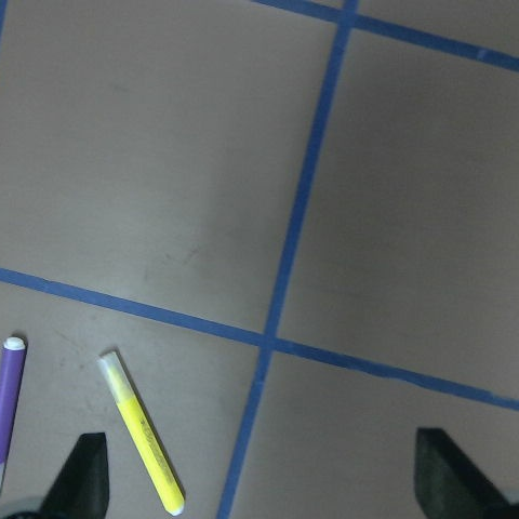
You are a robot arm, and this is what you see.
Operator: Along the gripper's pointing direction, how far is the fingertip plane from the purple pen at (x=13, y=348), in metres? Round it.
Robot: 0.21 m.
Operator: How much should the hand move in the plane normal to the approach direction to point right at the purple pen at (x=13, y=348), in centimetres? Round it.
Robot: 17 cm left / 3 cm down.
